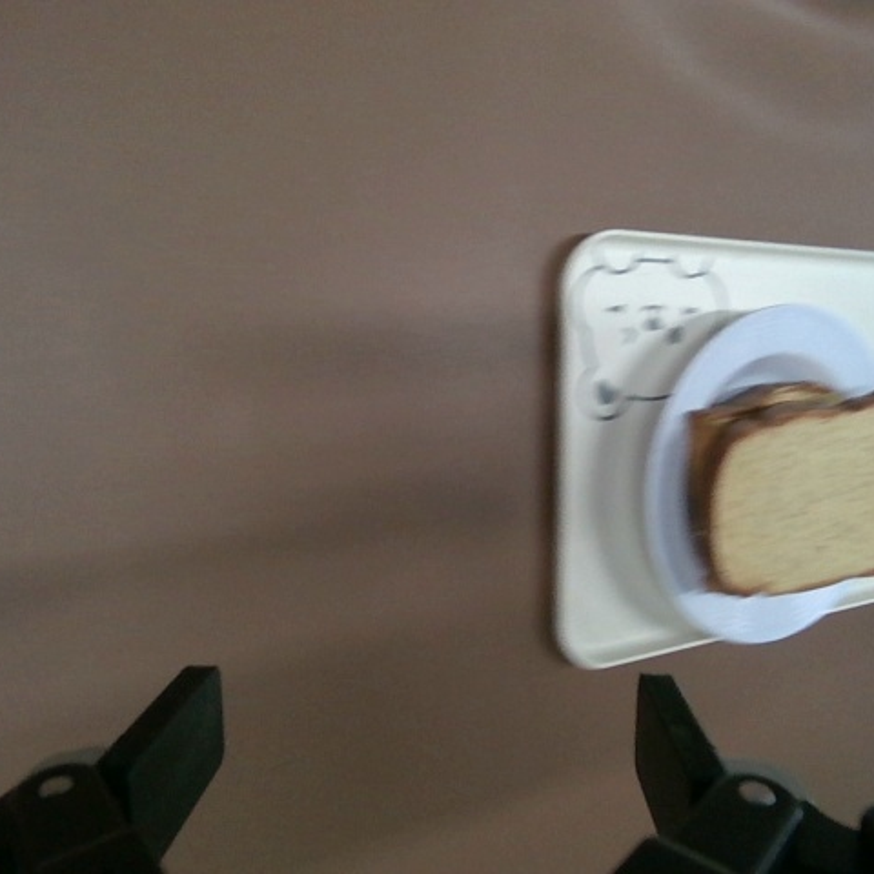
**Check whether the cream bear-print tray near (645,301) sits less than 20cm away from the jaw tips. Return a boolean.**
false

**To aim straight at the plate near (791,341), how far up or down in the gripper's frame should the gripper travel? Reply in plain English.**
10.3cm up in the tool frame.

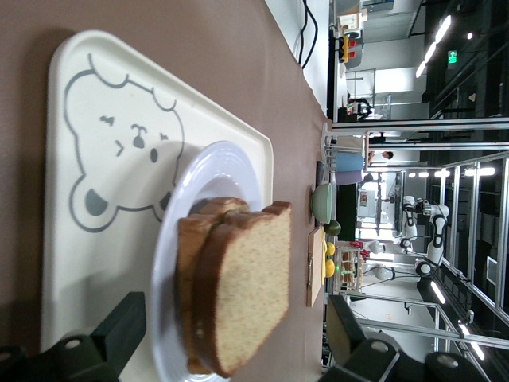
**Check whether the plate near (221,171) sits less than 30cm away from the jaw tips. Return a boolean.**
true

**To aim straight at the cream bear-print tray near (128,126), how far up or down in the gripper's frame should the gripper travel? Reply in plain English.**
10.3cm up in the tool frame.

